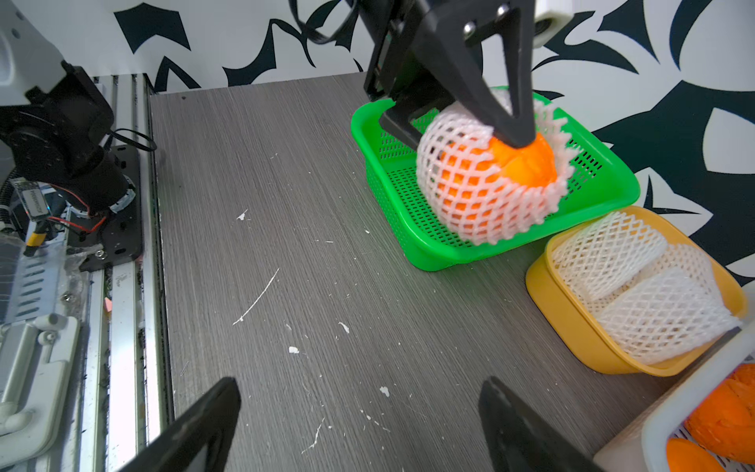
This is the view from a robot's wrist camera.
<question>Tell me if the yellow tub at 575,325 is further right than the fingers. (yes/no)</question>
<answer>yes</answer>
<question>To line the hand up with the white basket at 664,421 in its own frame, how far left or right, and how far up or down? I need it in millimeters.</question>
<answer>right: 219 / down: 110</answer>
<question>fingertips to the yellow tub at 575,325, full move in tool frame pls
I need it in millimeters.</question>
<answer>right: 239 / down: 129 / forward: 166</answer>
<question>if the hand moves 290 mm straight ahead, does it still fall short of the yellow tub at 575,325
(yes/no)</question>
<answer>no</answer>
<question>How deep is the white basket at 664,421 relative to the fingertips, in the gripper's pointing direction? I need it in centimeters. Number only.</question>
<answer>5.6</answer>
